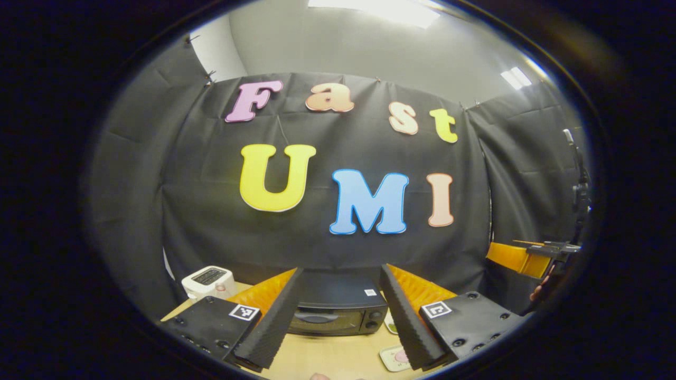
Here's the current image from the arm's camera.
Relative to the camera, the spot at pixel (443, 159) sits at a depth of 846 mm.
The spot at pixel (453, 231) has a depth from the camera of 788 mm.
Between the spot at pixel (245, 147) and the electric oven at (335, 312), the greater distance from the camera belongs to the spot at pixel (245, 147).
